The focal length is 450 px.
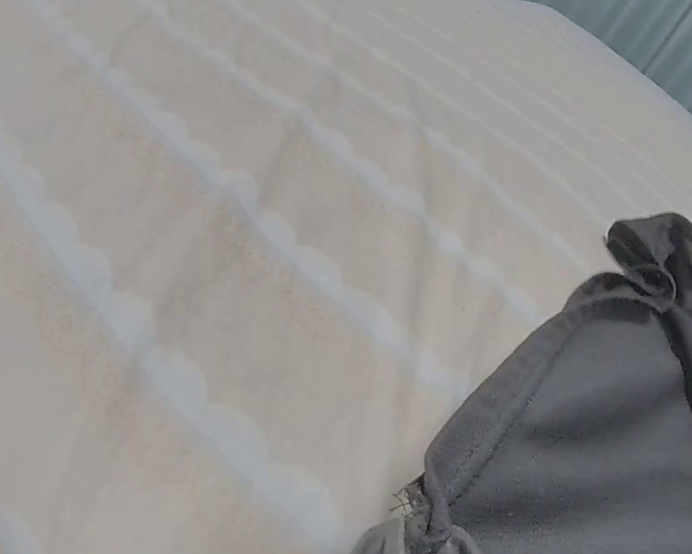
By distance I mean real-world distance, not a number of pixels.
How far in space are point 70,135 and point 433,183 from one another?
0.199 m

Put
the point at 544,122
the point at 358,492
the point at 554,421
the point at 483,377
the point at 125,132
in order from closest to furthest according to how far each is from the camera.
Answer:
the point at 358,492, the point at 554,421, the point at 483,377, the point at 125,132, the point at 544,122

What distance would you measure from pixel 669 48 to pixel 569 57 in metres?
0.852

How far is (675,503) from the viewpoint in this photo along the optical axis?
0.149 meters

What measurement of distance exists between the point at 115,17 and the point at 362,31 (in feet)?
0.719

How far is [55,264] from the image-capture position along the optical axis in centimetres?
16.0

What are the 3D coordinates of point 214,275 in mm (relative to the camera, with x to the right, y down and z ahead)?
(-52, -1, 178)

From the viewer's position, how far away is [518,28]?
698 mm

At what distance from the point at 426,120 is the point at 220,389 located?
246 millimetres

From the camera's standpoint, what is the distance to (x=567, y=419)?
162 millimetres

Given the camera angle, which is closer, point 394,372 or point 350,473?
point 350,473

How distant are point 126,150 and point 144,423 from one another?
13.4 cm

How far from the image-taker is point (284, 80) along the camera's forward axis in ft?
0.960

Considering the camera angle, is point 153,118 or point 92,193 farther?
point 153,118

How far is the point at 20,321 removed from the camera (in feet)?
0.472

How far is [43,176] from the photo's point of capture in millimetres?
182

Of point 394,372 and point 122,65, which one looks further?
point 122,65

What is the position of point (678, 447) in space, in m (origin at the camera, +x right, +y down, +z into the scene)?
(0.162, 0.084, 0.173)

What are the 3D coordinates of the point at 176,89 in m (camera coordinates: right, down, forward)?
(-0.101, -0.109, 0.249)

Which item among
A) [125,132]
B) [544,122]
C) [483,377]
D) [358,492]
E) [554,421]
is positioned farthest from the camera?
[544,122]

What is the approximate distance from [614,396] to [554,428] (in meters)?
0.048

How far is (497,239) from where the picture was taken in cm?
24.9

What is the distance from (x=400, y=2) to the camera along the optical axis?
52.2 centimetres
